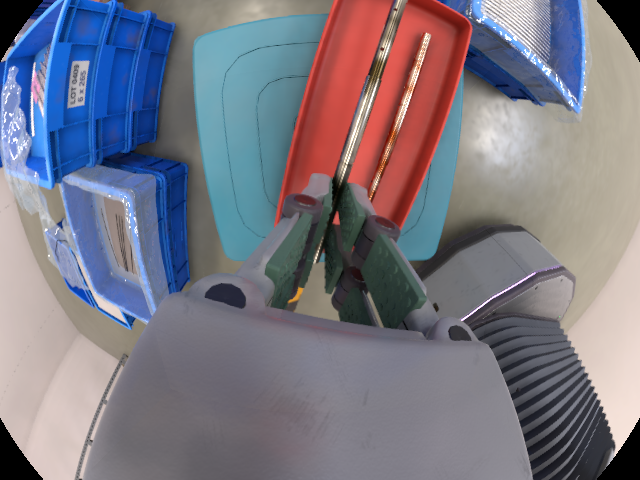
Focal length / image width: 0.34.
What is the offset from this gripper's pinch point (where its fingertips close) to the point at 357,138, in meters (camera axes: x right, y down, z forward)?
(0.016, -0.048, -0.018)

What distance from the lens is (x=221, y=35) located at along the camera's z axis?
118 millimetres

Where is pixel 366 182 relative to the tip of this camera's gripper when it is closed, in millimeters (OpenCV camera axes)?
(37, -44, 60)

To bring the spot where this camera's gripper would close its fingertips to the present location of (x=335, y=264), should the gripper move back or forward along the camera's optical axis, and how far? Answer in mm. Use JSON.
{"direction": "back", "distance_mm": 18}

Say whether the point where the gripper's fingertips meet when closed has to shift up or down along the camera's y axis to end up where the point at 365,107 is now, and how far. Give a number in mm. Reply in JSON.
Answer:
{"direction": "up", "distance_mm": 63}

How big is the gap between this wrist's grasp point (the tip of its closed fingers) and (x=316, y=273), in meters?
0.469

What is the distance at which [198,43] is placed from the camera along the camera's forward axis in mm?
120

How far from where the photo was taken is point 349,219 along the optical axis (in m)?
0.102

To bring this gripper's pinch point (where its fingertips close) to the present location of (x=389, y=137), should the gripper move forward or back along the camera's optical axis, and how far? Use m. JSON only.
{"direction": "forward", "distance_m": 0.030}

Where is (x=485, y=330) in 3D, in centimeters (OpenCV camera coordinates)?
(29.4, 16.1, 29.2)

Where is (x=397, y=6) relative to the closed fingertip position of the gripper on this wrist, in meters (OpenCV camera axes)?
(0.038, -0.121, -0.062)

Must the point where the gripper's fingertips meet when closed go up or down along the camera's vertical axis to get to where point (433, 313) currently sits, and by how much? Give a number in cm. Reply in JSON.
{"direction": "down", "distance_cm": 3.0}

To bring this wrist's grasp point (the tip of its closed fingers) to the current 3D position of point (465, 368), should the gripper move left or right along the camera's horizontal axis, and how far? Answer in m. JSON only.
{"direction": "right", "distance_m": 0.027}

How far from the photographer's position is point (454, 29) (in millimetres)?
103

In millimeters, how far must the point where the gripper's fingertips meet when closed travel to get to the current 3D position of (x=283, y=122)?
104

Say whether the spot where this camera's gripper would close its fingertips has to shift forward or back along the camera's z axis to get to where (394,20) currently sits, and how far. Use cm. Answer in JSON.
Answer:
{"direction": "back", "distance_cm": 5.7}

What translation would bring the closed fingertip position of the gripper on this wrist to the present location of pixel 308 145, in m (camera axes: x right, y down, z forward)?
(-0.014, -0.072, 0.044)

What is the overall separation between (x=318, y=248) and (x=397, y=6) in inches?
6.45
